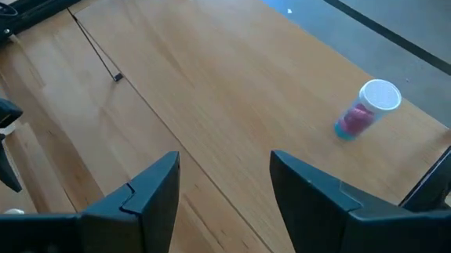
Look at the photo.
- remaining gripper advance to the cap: 8.4 cm
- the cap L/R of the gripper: right
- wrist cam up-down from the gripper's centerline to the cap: up 0.4 cm
